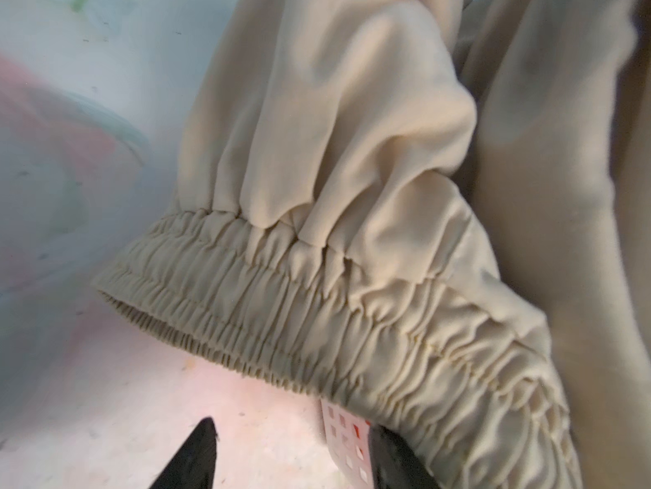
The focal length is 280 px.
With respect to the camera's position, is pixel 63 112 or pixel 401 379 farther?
pixel 63 112

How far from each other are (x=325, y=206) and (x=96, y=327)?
4.64 inches

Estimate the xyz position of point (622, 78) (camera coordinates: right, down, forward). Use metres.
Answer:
(0.079, -0.042, 0.090)

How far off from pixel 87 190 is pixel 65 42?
7.0 centimetres

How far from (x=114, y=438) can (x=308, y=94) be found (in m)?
0.152

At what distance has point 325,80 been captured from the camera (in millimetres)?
80

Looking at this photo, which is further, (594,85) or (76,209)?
(76,209)

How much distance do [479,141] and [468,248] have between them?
0.138 feet

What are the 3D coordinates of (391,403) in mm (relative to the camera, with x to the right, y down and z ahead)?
(17, 38, 72)

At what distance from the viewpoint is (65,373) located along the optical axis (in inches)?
4.02

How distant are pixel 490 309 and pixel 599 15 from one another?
3.19 inches

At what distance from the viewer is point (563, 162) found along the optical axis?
89 millimetres

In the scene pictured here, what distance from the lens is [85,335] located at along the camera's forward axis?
110 millimetres

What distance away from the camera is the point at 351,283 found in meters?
0.078

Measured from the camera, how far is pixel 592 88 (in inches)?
3.46

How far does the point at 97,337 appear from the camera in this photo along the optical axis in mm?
112

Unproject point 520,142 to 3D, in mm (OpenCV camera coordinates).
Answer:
(58, -28, 95)

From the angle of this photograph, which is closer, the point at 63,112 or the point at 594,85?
the point at 594,85

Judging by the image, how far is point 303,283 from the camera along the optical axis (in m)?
0.077

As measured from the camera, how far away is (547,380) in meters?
0.080

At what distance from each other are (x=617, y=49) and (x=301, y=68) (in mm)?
84
